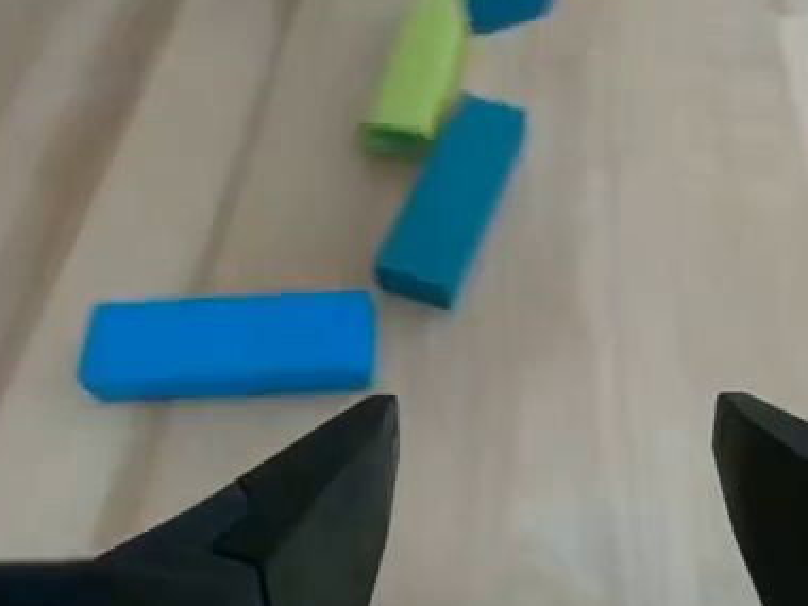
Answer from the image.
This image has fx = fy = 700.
fingertip approach distance the teal bar at pixel [449, 196] = 11.0 cm
depth to the green bar at pixel [415, 64] = 23.7 cm
fingertips to the blue bar at pixel [230, 345] along approach axis = 6.9 cm
